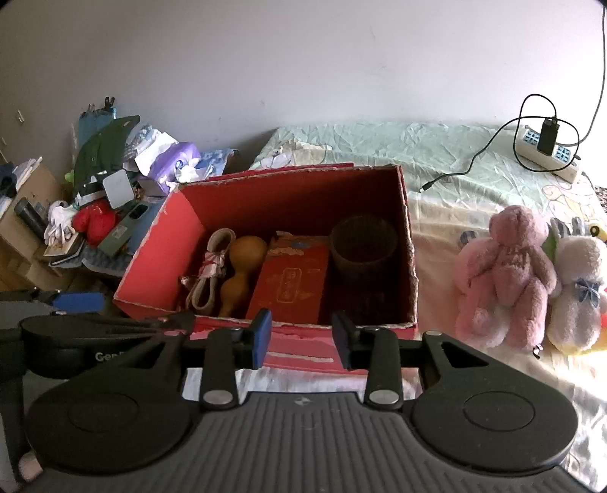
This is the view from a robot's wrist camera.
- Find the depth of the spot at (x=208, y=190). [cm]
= 36.2
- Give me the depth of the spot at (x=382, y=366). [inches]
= 2.7
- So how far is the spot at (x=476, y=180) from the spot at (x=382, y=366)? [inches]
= 19.0
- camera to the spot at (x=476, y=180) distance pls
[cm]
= 42.8
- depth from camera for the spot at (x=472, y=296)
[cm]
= 24.2
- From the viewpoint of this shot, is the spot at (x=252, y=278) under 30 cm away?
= no
